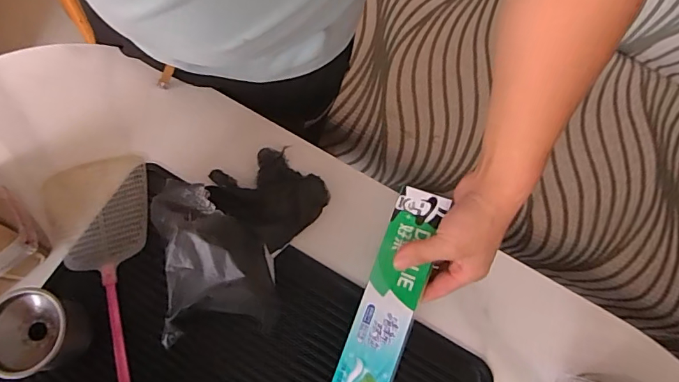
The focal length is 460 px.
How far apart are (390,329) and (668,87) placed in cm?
100.5

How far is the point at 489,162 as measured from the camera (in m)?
0.436

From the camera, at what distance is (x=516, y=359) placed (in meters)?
0.559

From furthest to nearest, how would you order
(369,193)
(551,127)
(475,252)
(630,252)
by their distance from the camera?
(630,252) → (369,193) → (475,252) → (551,127)

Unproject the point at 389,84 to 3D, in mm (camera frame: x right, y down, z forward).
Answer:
(105, -232, 999)

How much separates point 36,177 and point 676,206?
3.774 feet

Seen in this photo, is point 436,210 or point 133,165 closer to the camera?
point 436,210

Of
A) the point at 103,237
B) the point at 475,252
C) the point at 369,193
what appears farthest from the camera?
the point at 369,193

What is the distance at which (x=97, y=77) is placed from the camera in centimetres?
58.8

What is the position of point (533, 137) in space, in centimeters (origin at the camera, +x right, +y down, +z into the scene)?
(16.2, -4.7, 40.6)

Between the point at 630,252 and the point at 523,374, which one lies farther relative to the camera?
the point at 630,252

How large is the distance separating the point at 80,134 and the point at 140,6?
0.311 meters

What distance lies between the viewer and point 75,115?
566mm

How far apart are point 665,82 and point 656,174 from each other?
0.234 meters

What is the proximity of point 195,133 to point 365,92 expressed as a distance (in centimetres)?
48.3

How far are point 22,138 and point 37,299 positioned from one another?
24.7 cm

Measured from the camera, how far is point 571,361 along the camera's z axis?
1.859 ft

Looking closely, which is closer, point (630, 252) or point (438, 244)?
point (438, 244)

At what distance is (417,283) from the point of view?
1.565 ft

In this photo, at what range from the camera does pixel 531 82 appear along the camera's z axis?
15.15 inches

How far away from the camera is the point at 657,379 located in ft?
1.832

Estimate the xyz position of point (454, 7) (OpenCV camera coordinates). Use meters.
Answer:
(0.269, -0.437, 1.094)

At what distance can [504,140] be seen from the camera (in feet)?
1.375
